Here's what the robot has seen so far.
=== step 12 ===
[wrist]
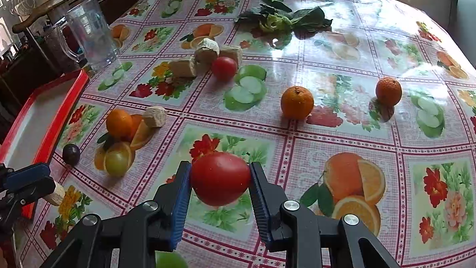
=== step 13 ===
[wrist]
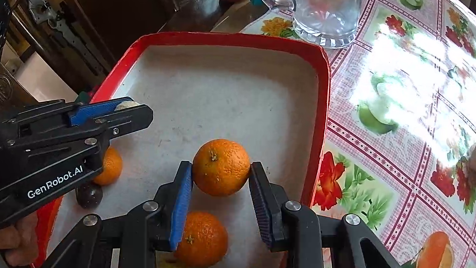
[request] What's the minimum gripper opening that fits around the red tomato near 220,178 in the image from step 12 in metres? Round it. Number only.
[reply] 0.03
